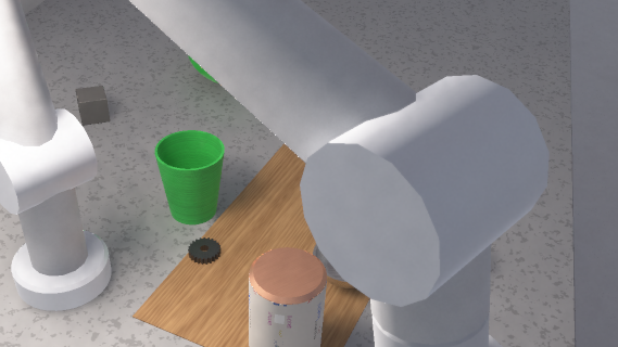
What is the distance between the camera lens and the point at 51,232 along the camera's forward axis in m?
0.715

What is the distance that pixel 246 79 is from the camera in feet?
1.111

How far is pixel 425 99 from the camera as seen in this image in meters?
0.314

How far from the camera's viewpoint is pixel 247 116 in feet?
3.538

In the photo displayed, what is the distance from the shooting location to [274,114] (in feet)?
1.090

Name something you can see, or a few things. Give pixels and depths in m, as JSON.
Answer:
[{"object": "cube", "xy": [92, 105], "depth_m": 1.022}, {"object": "can", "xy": [286, 309], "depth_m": 0.646}, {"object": "cup", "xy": [190, 184], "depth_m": 0.829}, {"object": "gear", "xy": [206, 246], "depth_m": 0.838}]

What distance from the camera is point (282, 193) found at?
934 mm

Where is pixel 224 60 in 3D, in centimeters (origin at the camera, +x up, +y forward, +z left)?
(5.5, 34.5, 4.1)

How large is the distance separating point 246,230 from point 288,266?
0.685 ft

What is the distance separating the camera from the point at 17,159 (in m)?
0.648

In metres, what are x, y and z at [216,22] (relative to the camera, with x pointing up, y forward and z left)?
(0.073, 0.345, 0.044)

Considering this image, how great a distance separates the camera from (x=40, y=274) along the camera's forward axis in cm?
75.2

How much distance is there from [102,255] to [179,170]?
0.126m

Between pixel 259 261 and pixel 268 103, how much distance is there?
36.4cm
